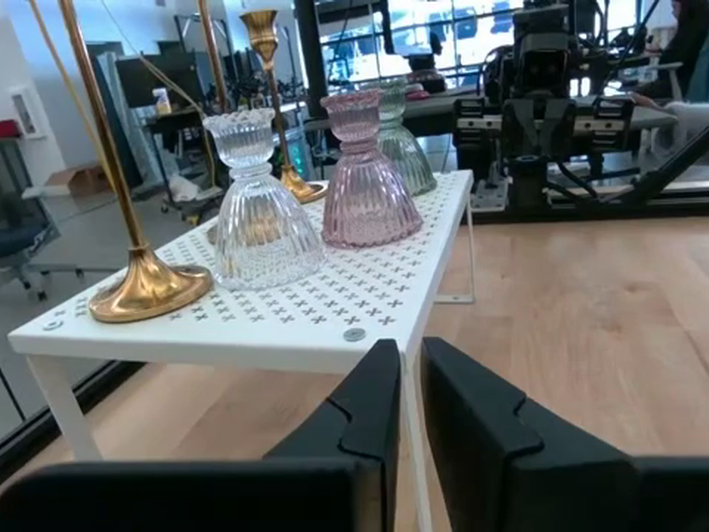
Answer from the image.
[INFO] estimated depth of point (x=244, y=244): 0.268 m.
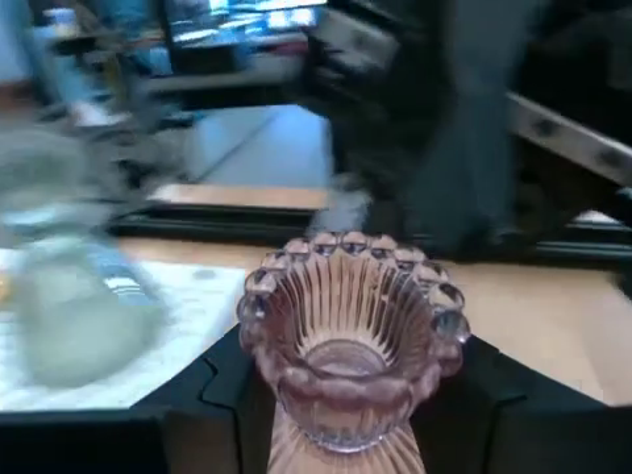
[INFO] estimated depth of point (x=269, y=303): 0.077 m.
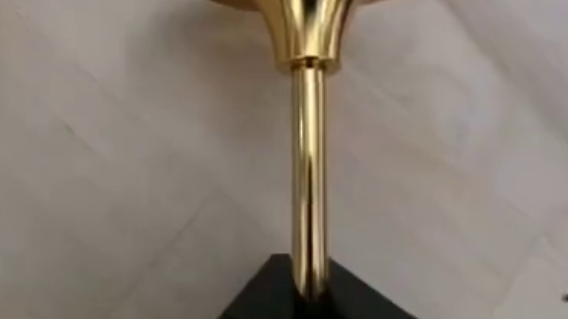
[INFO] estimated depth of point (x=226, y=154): 0.115 m.
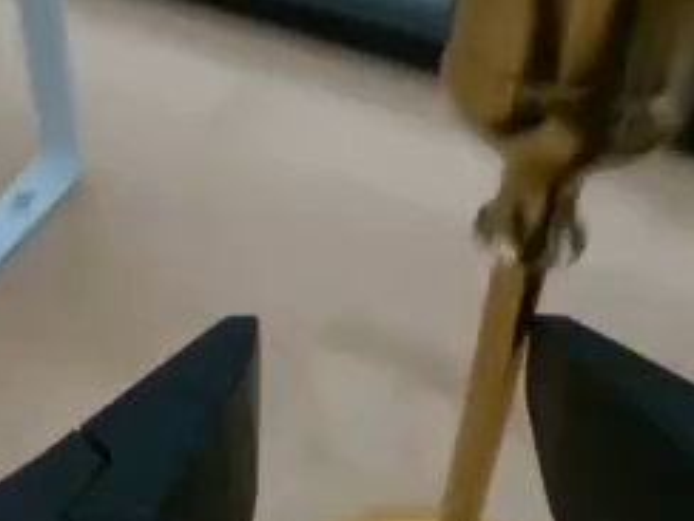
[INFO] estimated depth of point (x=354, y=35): 0.330 m.
